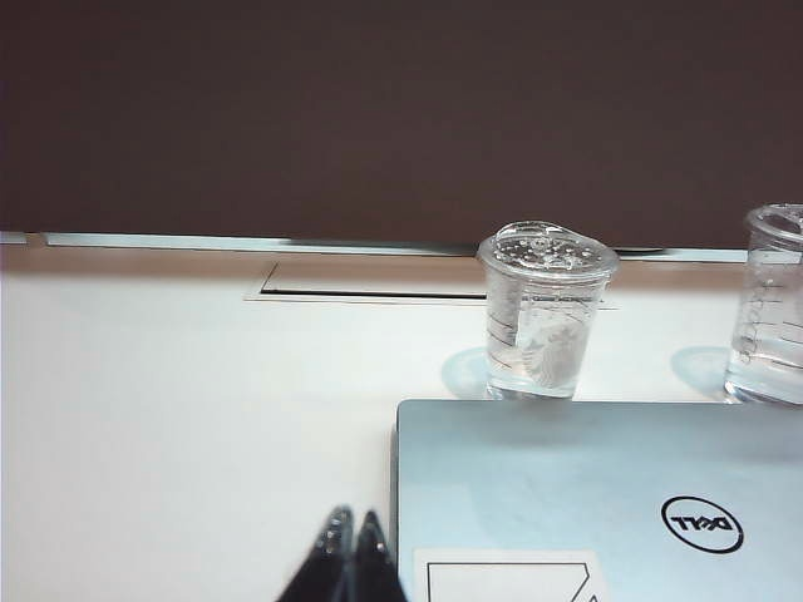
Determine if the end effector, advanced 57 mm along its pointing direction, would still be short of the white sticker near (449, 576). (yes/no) yes
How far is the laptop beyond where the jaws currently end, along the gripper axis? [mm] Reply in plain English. Roughly 168 mm ahead of the tips.
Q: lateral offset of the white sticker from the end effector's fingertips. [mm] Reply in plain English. About 26 mm to the right, I think.
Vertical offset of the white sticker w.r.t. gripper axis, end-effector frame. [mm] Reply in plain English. About 167 mm down.
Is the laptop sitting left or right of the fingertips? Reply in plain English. Right for the laptop.
